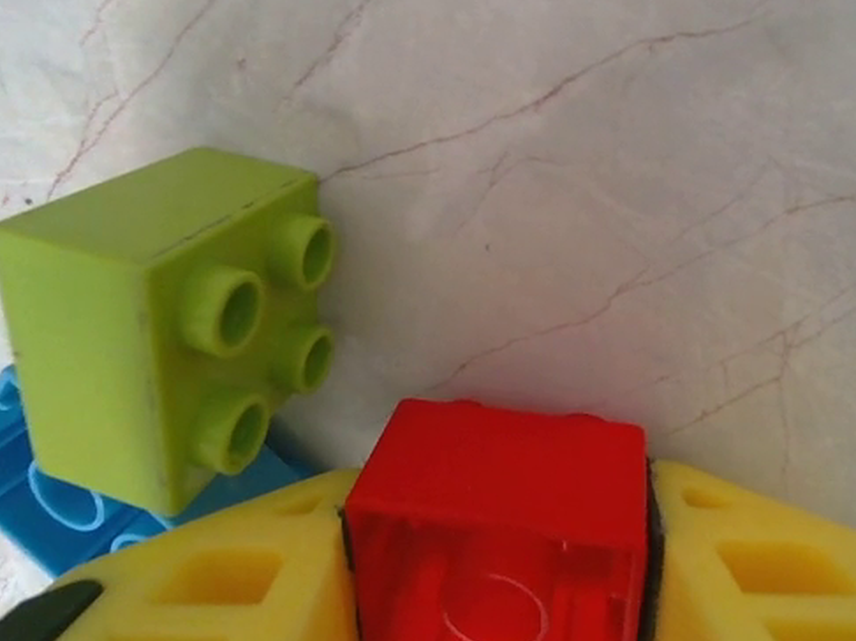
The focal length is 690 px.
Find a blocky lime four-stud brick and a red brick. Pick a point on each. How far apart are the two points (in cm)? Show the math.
Blocky lime four-stud brick: at (154, 328), depth ≈ 6.6 cm
Red brick: at (497, 513), depth ≈ 7.3 cm
Difference across the image ≈ 3.9 cm
Depth difference = 7.3 - 6.6 = 0.7 cm
Straight-line distance = √(difference across the image² + depth difference²) = √(3.9² + 0.7²) = 4.0 cm
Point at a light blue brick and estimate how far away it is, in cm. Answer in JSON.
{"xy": [4, 474], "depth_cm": 10.3}
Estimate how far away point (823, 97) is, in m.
0.07
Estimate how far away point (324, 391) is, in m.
0.10
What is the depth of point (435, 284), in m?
0.09
